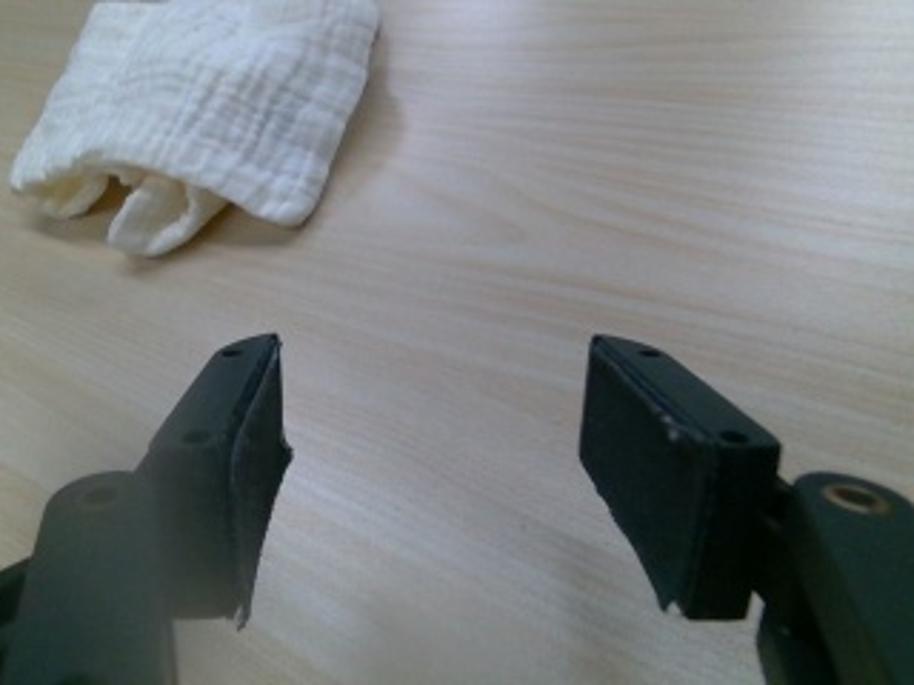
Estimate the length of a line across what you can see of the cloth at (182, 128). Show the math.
Real size: about 11.9 cm
Edge pixels: (35, 128), (344, 128)
Size in pixels = 344 - 35 = 309 px
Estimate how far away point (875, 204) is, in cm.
17.2
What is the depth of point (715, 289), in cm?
16.5
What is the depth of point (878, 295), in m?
0.15
